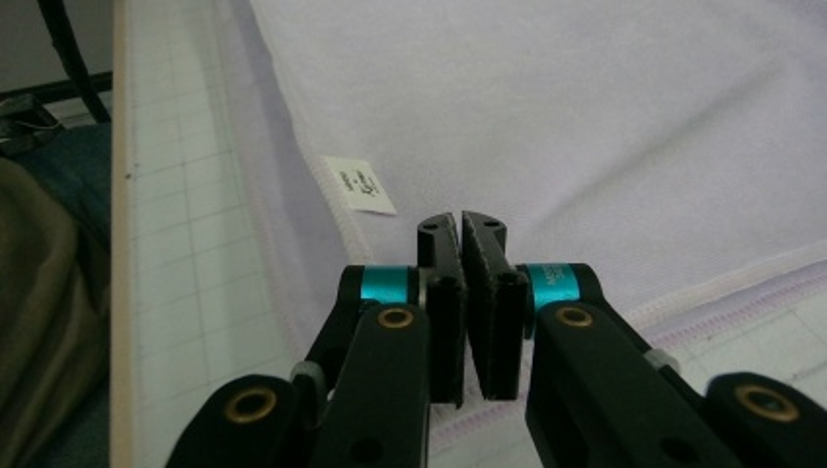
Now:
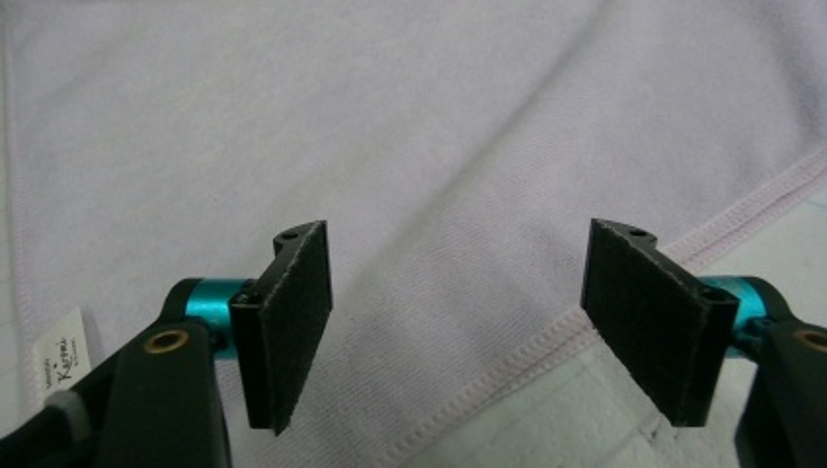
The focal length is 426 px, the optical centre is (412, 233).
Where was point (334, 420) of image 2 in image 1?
hidden
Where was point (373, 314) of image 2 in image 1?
hidden
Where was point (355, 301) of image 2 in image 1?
hidden
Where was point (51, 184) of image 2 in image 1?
[254, 140]
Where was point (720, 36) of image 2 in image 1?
out of view
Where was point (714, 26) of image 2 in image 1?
out of view
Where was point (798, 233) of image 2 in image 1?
out of view
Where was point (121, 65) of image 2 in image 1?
[300, 47]
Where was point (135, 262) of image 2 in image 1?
[328, 214]
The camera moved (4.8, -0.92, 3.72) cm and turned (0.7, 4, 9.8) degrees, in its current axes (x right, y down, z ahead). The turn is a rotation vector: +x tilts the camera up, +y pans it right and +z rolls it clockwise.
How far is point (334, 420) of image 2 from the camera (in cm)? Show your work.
Same point in image 1: hidden, so can't triangulate
Depth by eye: about 11.9 cm
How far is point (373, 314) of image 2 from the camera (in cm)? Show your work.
Same point in image 1: hidden, so can't triangulate
Depth by eye: about 13.6 cm
